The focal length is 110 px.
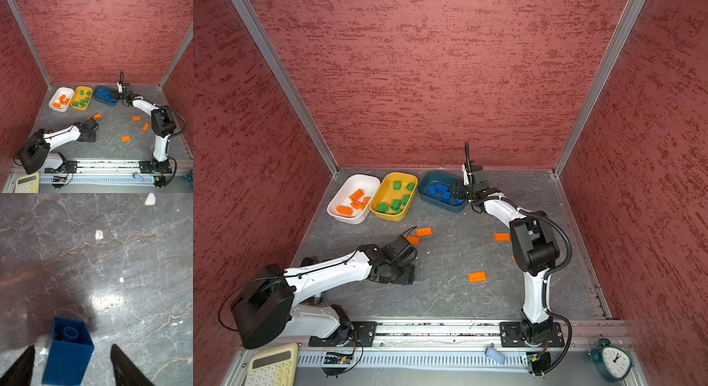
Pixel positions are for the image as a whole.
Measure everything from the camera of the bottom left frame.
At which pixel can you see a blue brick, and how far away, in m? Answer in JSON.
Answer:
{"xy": [68, 359], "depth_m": 0.079}

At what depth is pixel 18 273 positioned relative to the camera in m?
0.077

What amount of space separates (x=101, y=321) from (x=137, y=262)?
2.48 inches

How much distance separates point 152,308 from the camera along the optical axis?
0.133 meters

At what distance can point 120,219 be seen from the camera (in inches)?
3.73

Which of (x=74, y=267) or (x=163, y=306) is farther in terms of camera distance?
(x=163, y=306)

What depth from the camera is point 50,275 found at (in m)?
0.086

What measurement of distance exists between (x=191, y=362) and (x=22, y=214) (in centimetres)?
25.9

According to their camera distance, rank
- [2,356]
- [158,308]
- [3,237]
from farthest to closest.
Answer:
[158,308] > [2,356] > [3,237]

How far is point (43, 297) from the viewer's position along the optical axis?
0.291 feet

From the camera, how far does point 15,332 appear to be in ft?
0.290

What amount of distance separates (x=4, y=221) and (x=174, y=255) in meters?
0.149

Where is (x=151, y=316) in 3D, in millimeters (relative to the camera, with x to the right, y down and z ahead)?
(57, 27, 136)

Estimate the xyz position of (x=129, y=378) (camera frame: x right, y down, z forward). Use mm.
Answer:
(18, 49, 70)

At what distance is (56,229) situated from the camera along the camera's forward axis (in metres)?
0.079

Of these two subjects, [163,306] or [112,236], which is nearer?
[112,236]

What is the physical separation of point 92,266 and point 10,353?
112 mm

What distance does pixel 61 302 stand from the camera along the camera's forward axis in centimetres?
9.6
